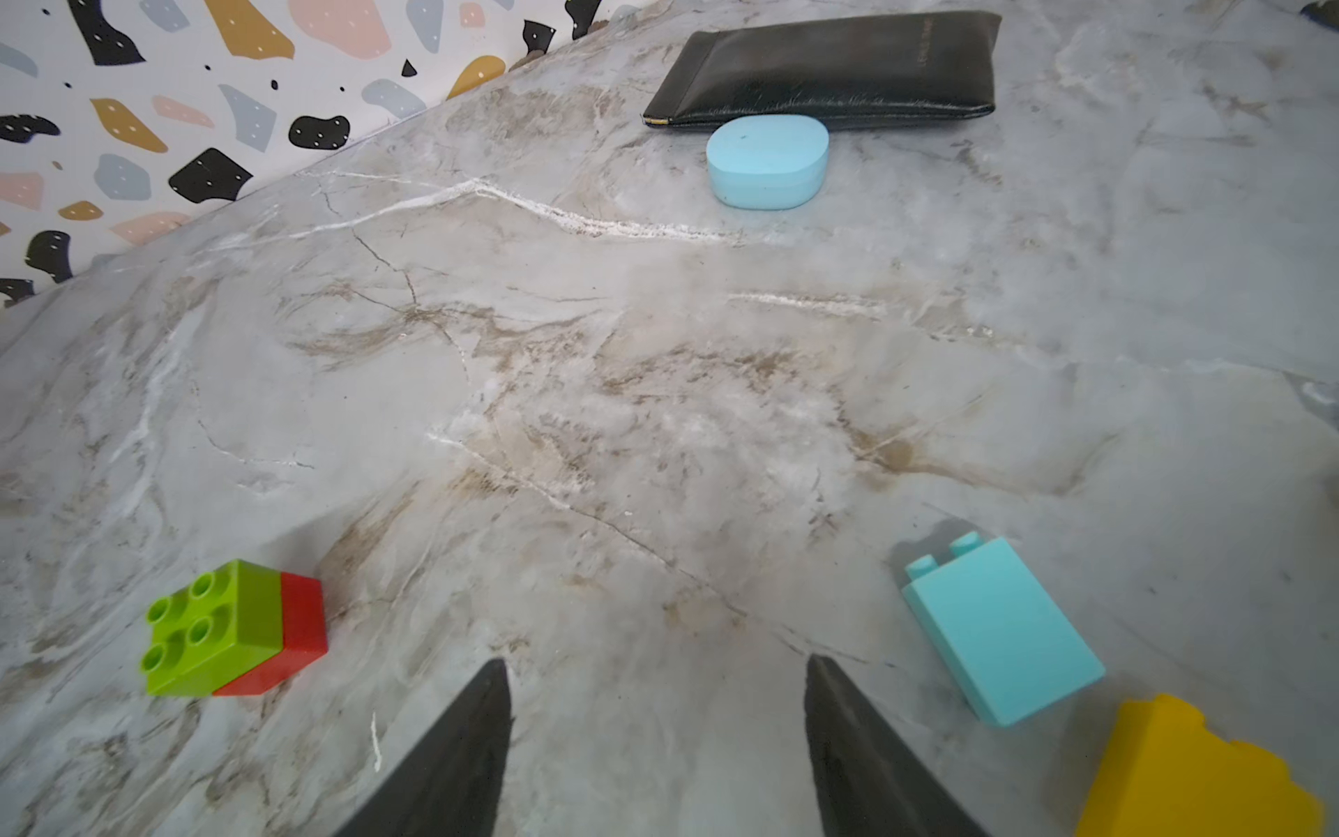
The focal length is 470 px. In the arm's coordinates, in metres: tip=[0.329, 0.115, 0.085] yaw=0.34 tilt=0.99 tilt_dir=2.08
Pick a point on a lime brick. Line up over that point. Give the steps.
Lime brick: at (216, 623)
Where the gripper would land: (715, 690)
Offset right in the picture ≈ -0.166 m
Offset up in the picture ≈ 0.016 m
Picture right, in the arm's axes = (cos(yaw), sin(yaw)) = (cos(0.34), sin(0.34)) = (0.943, 0.333)
Picture up, in the arm's axes = (-sin(yaw), cos(yaw)) = (-0.333, 0.943)
Move = offset right × picture right + offset up × picture up = -0.166 × (0.943, 0.333) + 0.016 × (-0.333, 0.943) = (-0.162, -0.040) m
Goal = tip + move = (0.329, 0.115) + (-0.162, -0.040) = (0.167, 0.075) m
Distance to move = √((-0.162)² + (-0.040)²) = 0.167 m
Already lined up (within 0.02 m)? 0.167 ≥ 0.02, so no
